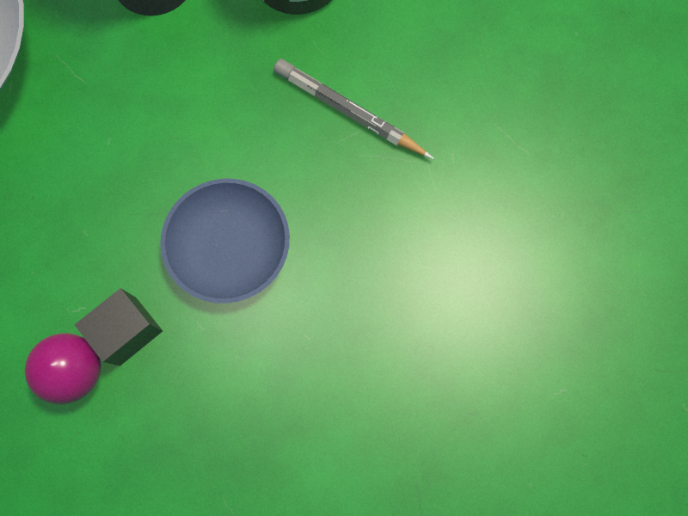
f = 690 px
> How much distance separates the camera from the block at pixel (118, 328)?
41.2 cm
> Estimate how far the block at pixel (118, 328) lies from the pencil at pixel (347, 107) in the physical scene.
20.8 cm
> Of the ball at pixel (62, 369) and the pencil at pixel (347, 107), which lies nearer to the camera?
the ball
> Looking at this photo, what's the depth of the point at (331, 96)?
47.1 cm
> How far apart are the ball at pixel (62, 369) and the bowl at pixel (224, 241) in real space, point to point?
12.6 cm
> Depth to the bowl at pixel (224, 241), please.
45.4 cm
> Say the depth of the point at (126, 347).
41.7 cm
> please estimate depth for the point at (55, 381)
39.7 cm
